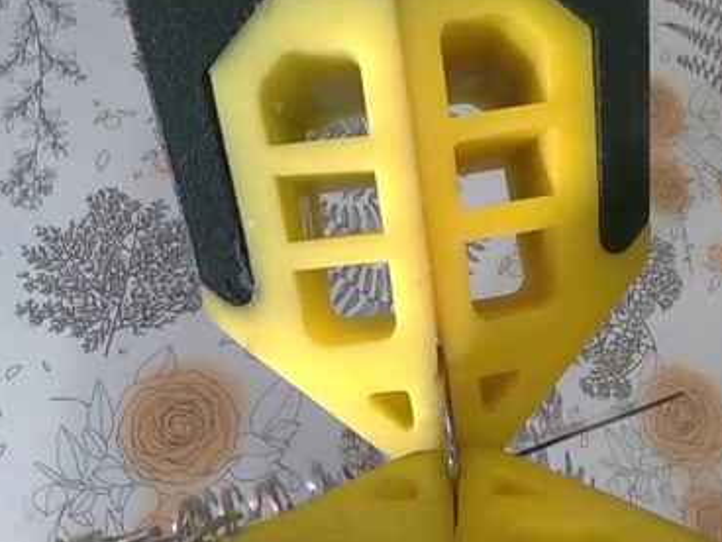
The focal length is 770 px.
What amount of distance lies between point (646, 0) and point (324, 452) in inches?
8.80

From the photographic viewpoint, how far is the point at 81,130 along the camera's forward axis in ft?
0.969

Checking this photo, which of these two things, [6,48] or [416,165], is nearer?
[416,165]

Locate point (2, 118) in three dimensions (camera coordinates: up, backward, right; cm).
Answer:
(5.6, -29.1, -13.1)

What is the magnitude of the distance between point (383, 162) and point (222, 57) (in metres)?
0.019

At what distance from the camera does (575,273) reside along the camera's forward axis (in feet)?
0.281

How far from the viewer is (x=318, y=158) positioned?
0.080 meters

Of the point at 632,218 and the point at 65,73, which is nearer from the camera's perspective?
the point at 632,218

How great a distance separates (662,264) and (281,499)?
0.614 feet

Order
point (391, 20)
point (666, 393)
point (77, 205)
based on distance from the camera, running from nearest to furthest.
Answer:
1. point (391, 20)
2. point (77, 205)
3. point (666, 393)

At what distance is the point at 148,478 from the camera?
0.859 feet

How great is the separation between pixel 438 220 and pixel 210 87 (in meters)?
0.028

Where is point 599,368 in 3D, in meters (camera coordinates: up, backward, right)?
(-0.039, -0.305, 0.096)

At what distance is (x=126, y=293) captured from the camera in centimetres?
28.0

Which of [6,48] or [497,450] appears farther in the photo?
[6,48]

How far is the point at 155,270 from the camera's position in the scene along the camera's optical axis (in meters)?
0.284

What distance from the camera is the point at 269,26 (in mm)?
76

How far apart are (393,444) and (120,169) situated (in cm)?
22.8

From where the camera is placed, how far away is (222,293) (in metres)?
0.086

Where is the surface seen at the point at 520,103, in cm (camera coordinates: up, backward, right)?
(2.0, -9.1, 2.0)

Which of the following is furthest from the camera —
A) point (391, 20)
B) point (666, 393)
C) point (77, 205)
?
point (666, 393)

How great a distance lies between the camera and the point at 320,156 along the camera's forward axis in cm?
8.0

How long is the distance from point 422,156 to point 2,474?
0.222 metres
